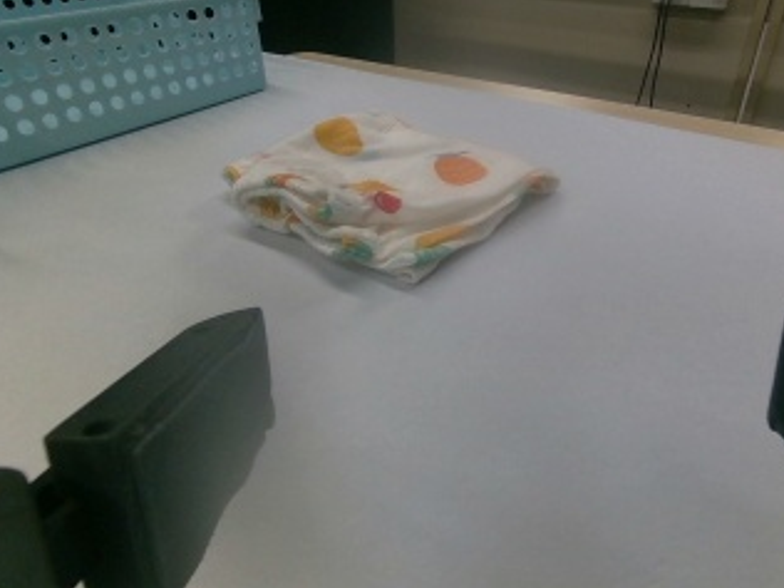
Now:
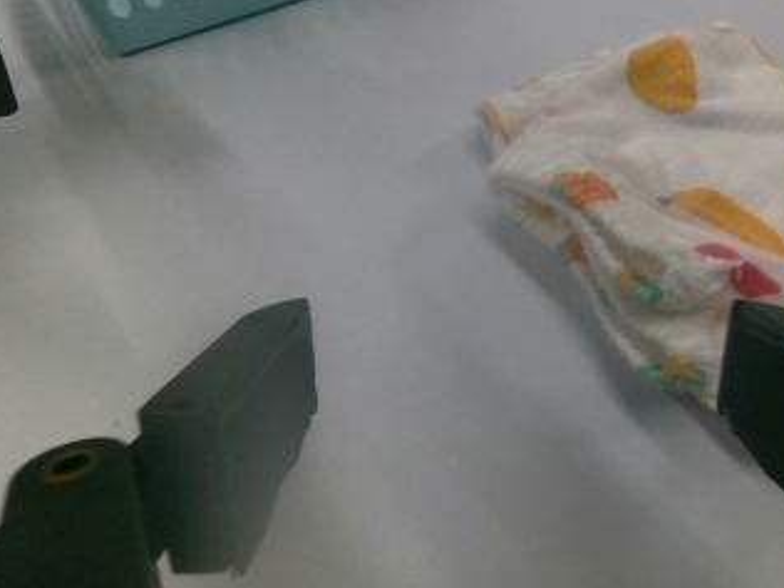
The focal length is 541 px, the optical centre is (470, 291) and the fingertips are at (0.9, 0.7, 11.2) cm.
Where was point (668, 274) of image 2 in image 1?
[330, 194]
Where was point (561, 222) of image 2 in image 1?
[282, 209]
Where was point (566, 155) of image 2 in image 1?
[275, 169]
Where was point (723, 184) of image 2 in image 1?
[379, 178]
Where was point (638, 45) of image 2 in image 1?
[319, 122]
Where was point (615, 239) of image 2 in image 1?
[303, 193]
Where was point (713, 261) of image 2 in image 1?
[363, 194]
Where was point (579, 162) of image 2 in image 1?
[283, 171]
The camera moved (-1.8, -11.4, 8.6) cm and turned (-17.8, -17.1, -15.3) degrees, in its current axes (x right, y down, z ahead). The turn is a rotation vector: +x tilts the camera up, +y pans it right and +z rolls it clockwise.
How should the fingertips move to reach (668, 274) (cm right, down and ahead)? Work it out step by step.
Match in image 1: (330, 194)
Lens distortion: small
Corrected for the turn = (330, 194) rotated by (17.8, 17.1, 15.3) degrees = (545, -6)
Disparity in y = -6 − 274 = -280 px
Pixels from centre = -6 − 291 = -297 px
Depth = (focal length × move down − pixels from centre × move ahead) ÷ disparity = (541 × (-11.4) − (-297) × 8.6) ÷ (-280) = (-6167.4 − (-2554.2)) ÷ (-280) = -3613.2 ÷ (-280) = 12.9 cm
Right of the camera = (x − centre x) × depth ÷ focal length = (668 − 470) × 12.9 ÷ 541 = 4.7 cm
Down from the camera = (y − centre y) × depth ÷ focal length = (274 − 291) × 12.9 ÷ 541 = -0.4 cm
From the fingertips = (right, down, depth) − fingertips = (4.7, -0.4, 12.9) − (0.9, 0.7, 11.2) = (3.8, -1.1, 1.7) cm
Is that point where the fingertips would close? no
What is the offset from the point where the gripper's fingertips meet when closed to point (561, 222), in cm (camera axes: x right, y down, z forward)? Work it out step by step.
Match in image 1: (282, 209)
Lens distortion: small
Corrected for the turn = (282, 209) rotated by (17.8, 17.1, 15.3) degrees = (492, 3)
Disparity in y = 3 − 222 = -219 px
Pixels from centre = 3 − 291 = -288 px
Depth = (focal length × move down − pixels from centre × move ahead) ÷ disparity = (541 × (-11.4) − (-288) × 8.6) ÷ (-219) = (-6167.4 − (-2476.8)) ÷ (-219) = -3690.6 ÷ (-219) = 16.9 cm
Right of the camera = (x − centre x) × depth ÷ focal length = (561 − 470) × 16.9 ÷ 541 = 2.8 cm
Down from the camera = (y − centre y) × depth ÷ focal length = (222 − 291) × 16.9 ÷ 541 = -2.2 cm
From the fingertips = (right, down, depth) − fingertips = (2.8, -2.2, 16.9) − (0.9, 0.7, 11.2) = (1.9, -2.9, 5.7) cm
Is that point where the fingertips would close? no
